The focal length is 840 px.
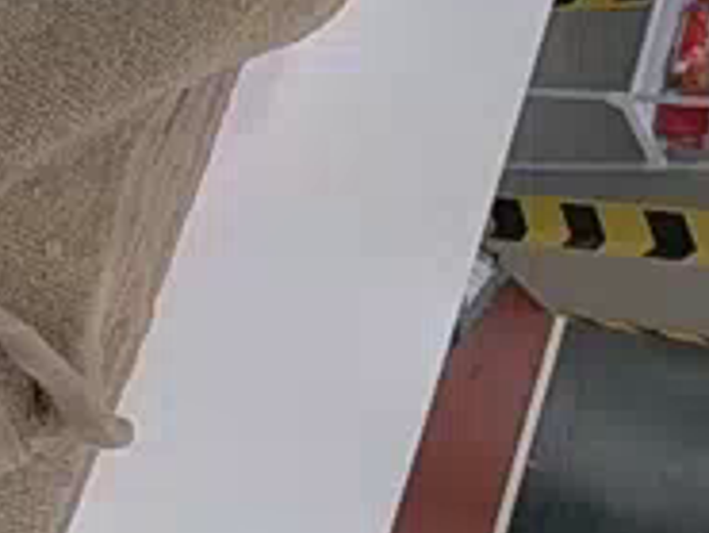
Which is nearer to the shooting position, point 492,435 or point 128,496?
point 128,496

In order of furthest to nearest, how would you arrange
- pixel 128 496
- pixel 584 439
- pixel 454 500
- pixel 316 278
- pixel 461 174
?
pixel 584 439 > pixel 454 500 > pixel 461 174 > pixel 316 278 > pixel 128 496

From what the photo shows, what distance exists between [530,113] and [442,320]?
185.0 centimetres

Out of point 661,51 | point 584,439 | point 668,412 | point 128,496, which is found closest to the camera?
point 128,496

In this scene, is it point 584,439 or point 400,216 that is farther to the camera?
point 584,439

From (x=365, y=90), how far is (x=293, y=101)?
0.05 m

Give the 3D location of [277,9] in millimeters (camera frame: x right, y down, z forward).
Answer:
(-23, -76, 248)

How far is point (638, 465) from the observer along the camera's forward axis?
13.623ft

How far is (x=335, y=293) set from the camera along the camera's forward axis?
0.37 meters

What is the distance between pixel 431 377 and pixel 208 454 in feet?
0.55

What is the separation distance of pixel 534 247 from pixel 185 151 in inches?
80.22

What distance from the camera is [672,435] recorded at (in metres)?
4.63

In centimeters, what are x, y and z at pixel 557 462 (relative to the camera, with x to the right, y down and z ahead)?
(72.8, 72.4, 322.9)

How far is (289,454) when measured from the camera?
0.36 meters

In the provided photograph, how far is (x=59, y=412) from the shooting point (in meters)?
0.22

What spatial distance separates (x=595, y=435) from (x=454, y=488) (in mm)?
1225

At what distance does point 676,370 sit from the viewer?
4.49 m

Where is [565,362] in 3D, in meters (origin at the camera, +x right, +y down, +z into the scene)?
(0.734, 0.346, 3.153)

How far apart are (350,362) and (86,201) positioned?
0.623 ft

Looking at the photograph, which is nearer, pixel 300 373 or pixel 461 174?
pixel 300 373

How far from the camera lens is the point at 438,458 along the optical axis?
2444mm

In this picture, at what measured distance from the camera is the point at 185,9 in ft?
0.74

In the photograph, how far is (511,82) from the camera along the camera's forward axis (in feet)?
1.58
